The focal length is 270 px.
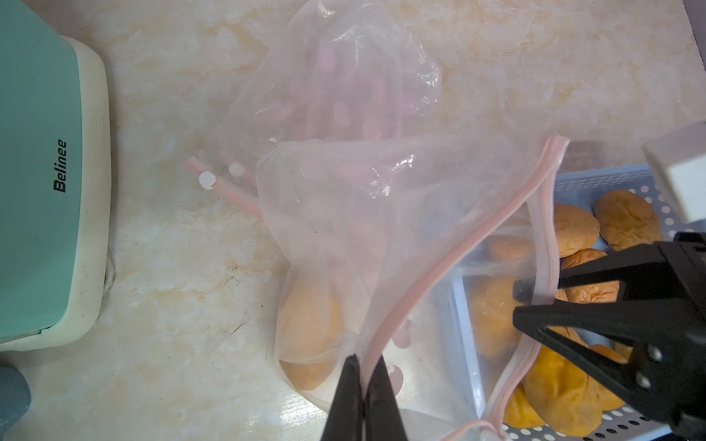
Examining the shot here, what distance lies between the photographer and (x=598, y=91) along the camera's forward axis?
42.5 centimetres

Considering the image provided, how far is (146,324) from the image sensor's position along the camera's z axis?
0.920ft

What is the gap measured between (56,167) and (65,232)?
0.167ft

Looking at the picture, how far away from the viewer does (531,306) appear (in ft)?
0.57

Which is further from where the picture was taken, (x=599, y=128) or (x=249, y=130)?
(x=599, y=128)

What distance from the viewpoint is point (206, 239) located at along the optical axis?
0.30 metres

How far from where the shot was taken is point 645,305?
0.14 meters

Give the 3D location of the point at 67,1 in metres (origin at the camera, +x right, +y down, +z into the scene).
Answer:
(-0.324, -0.232, 0.315)

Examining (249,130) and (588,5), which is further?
(588,5)

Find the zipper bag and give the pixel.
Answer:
(367,203)

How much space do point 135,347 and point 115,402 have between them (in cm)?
4.7

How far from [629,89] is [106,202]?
2.428 ft

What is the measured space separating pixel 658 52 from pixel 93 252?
0.86 metres

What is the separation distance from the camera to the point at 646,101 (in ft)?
1.44

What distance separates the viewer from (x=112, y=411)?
0.27 m

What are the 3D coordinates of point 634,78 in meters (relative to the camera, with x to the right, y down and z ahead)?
(0.471, -0.222, 0.442)

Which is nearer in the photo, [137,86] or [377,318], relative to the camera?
[377,318]

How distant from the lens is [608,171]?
305 mm
